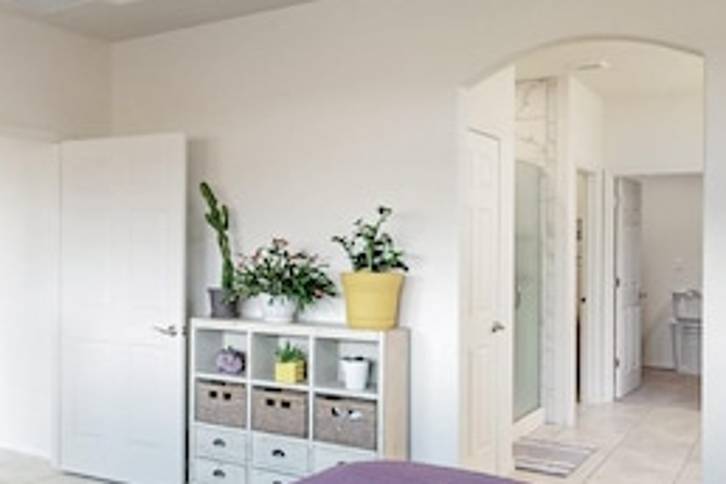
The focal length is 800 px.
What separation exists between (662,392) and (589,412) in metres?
1.32

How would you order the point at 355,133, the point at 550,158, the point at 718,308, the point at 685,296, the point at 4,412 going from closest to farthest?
the point at 718,308 < the point at 355,133 < the point at 4,412 < the point at 550,158 < the point at 685,296

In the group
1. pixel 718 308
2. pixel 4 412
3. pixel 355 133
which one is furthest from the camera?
pixel 4 412

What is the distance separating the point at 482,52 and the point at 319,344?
5.40ft

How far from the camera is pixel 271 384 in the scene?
413 centimetres

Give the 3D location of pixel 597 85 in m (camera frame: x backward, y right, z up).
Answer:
(-7.16, 1.92, 1.32)

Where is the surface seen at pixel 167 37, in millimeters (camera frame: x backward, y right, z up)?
(-4783, -1217, 1248)

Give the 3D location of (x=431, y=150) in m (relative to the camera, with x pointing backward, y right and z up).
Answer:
(-4.05, 0.31, 0.45)

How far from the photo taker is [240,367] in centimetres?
429

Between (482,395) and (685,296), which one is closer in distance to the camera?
(482,395)

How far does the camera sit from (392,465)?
94.3 inches

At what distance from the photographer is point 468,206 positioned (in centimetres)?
429

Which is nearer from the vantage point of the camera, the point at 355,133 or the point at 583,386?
the point at 355,133

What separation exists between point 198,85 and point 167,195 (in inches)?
29.9

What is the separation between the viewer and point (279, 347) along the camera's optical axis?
4.27 m

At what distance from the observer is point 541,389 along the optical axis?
255 inches

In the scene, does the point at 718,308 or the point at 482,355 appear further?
the point at 482,355

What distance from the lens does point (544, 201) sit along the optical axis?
6474 mm

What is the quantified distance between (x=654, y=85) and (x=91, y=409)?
210 inches

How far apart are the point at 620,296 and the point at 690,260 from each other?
187 centimetres

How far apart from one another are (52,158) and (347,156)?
6.11 ft

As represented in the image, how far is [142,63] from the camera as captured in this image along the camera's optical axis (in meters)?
4.88

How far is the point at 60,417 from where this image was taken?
4.64 m
